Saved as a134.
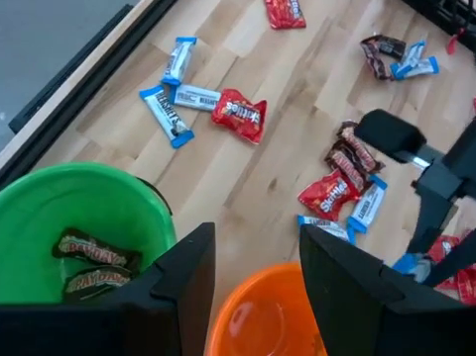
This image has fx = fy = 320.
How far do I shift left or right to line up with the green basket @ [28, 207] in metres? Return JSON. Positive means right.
{"right_m": -0.195}
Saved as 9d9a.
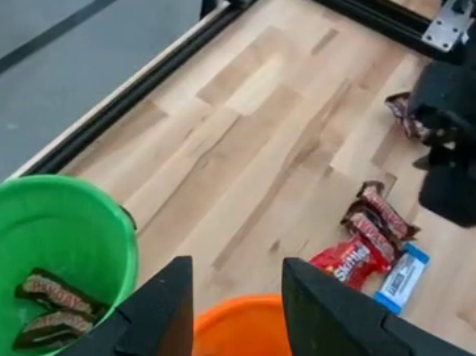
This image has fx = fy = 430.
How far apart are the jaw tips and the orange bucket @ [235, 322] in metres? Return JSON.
{"estimate_m": 0.253}
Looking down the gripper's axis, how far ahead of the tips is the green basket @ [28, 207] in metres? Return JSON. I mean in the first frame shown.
{"estimate_m": 0.169}
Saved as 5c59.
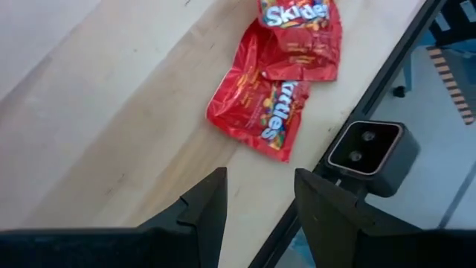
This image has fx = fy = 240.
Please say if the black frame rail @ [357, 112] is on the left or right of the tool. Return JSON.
{"estimate": "right"}
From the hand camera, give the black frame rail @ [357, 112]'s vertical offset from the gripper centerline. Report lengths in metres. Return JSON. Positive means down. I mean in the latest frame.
{"down_m": -0.004}
